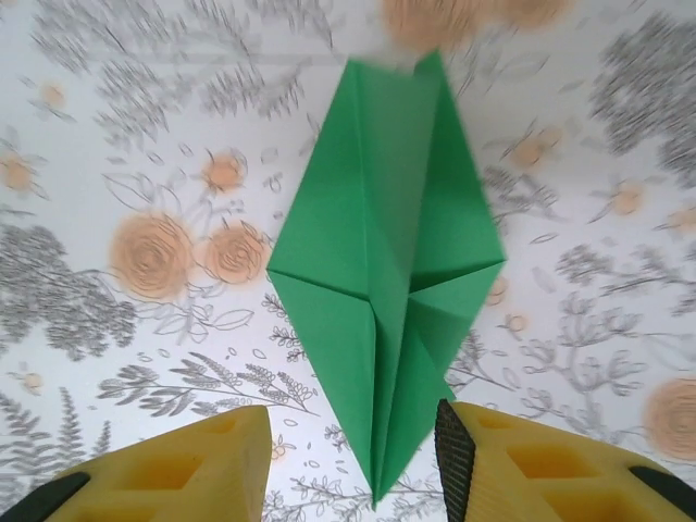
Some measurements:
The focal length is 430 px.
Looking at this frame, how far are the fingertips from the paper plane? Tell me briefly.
Distance from the fingertips to the paper plane: 9.1 cm.
